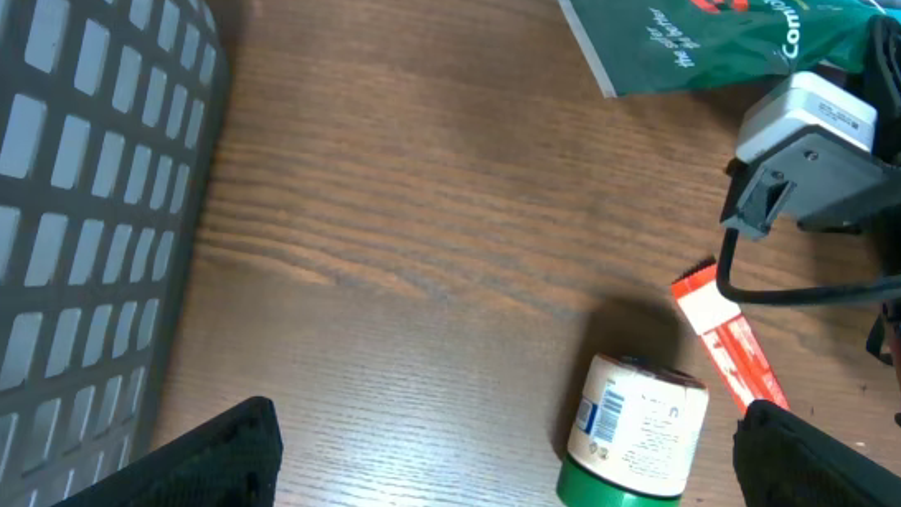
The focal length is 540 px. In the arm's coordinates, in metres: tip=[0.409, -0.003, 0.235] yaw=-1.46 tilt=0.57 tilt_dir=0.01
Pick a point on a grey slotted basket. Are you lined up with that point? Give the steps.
Grey slotted basket: at (101, 71)
Where the gripper would land: (475, 335)
Offset right in the image: about -0.147 m
Offset up in the image: about 0.107 m
Image right, in the arm's axes = (cos(yaw), sin(yaw)) = (cos(-1.46), sin(-1.46)) = (0.111, -0.994)
Image up, in the arm's axes = (-sin(yaw), cos(yaw)) = (0.994, 0.111)
Move = offset right * image right + offset up * image up = -0.147 * (0.111, -0.994) + 0.107 * (0.994, 0.111) = (0.090, 0.158) m
Goal = tip + move = (0.409, -0.003) + (0.090, 0.158) = (0.499, 0.155) m
Length of the move = sqrt(0.090^2 + 0.158^2) = 0.182 m
Lined up (within 0.02 m)? 0.182 >= 0.02, so no
